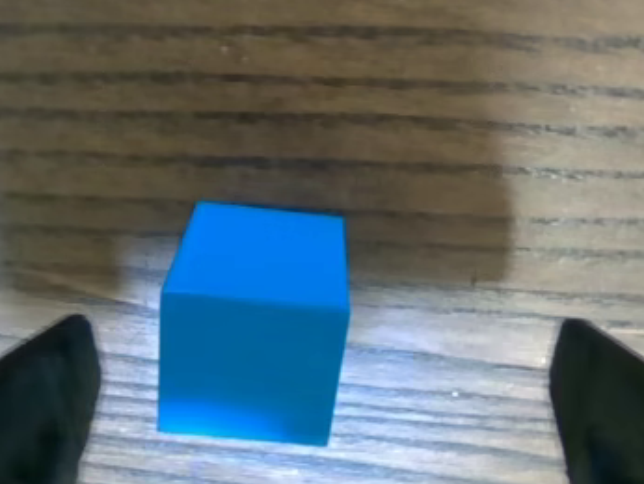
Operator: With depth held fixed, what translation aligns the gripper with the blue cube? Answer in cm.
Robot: Left 0.9 cm and up 1.8 cm
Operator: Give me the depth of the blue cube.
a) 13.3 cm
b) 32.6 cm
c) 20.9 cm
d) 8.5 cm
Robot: d
